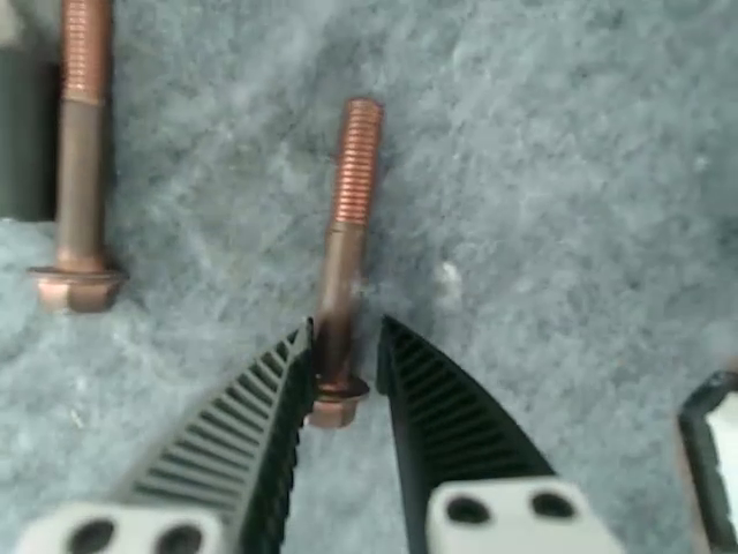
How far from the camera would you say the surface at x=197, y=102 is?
That's 11.7 centimeters.
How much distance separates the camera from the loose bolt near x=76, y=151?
Somewhere near 11.3 centimeters.
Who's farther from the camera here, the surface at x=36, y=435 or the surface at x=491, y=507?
The farther one is the surface at x=36, y=435.
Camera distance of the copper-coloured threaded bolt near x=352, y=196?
Estimated at 11.7 centimeters.
